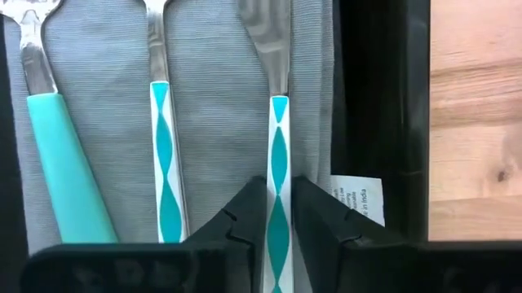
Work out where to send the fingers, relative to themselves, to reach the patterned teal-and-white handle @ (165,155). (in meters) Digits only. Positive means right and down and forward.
[-0.049, -0.015, +0.004]
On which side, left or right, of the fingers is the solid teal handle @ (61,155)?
left
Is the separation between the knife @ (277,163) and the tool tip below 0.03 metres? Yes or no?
yes
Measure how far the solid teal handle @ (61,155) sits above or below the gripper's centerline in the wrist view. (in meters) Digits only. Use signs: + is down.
-0.015
